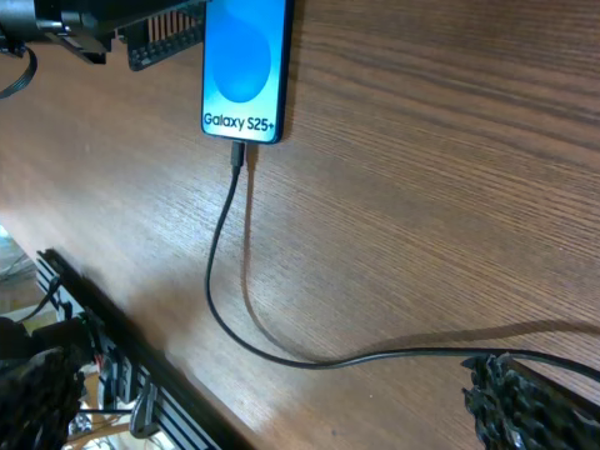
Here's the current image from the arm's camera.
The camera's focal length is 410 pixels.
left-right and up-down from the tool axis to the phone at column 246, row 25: left 1.8 cm and up 8.1 cm
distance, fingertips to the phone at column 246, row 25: 26.5 cm
